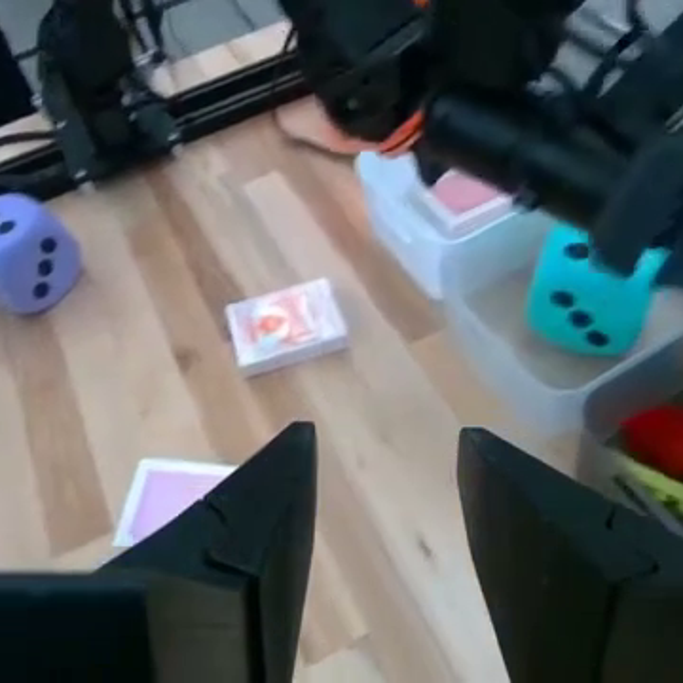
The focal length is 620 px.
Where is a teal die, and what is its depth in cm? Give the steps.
Pixel: (589, 304)
Edges: (534, 279), (650, 308)
Apparent span = sqrt((650 - 534)^2 + (308 - 279)^2) = 120 px
True span: about 7.9 cm
Distance = focal length * true span / apparent span = 620 * 7.9 / 120 = 40.8 cm
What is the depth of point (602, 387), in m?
0.381
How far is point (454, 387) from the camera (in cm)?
48.3
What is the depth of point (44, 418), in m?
0.512
